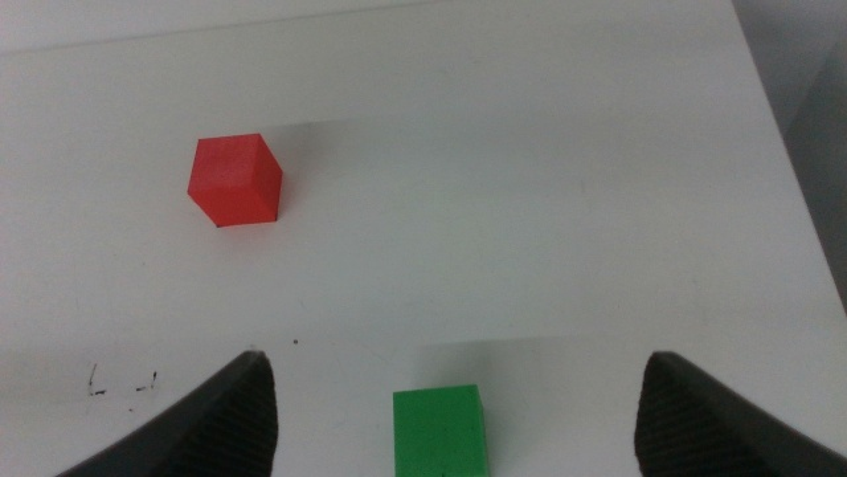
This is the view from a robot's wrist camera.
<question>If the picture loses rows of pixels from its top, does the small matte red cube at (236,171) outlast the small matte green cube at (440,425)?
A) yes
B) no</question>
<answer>B</answer>
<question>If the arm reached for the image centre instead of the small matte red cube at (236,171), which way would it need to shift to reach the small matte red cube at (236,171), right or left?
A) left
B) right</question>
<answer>A</answer>
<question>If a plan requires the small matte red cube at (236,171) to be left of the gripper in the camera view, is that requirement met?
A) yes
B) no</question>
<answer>A</answer>
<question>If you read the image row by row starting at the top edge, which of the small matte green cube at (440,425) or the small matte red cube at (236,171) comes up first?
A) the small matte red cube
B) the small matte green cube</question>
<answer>A</answer>
